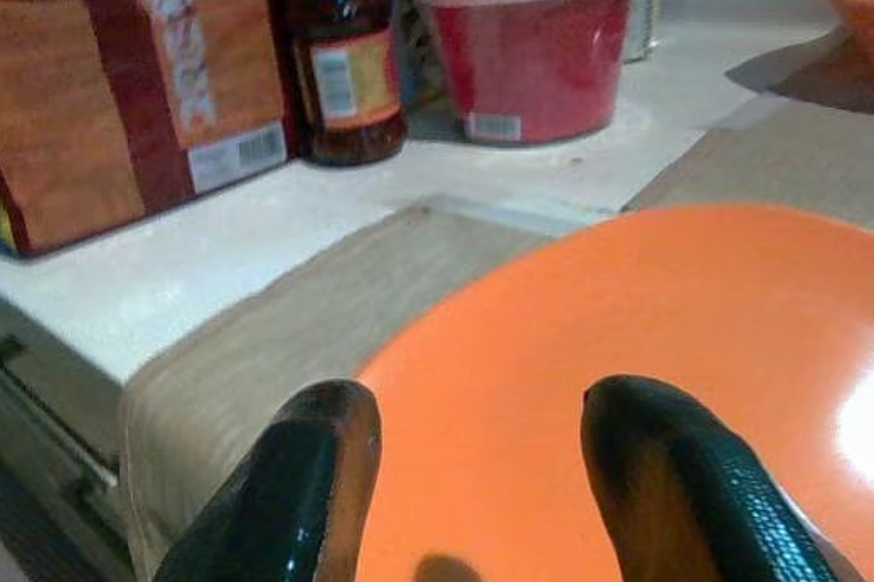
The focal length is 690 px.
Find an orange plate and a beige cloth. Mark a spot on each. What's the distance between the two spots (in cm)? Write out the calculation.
Orange plate: at (815, 328), depth ≈ 21.2 cm
Beige cloth: at (197, 404), depth ≈ 23.0 cm
Offset across the image ≈ 20.0 cm
Depth offset = 23.0 − 21.2 = 1.8 cm
Total distance = √(offset across the image² + depth offset²) = √(20.0² + 1.8²) = 20.1 cm
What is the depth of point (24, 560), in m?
1.038
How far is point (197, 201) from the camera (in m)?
0.381
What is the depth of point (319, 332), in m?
0.255
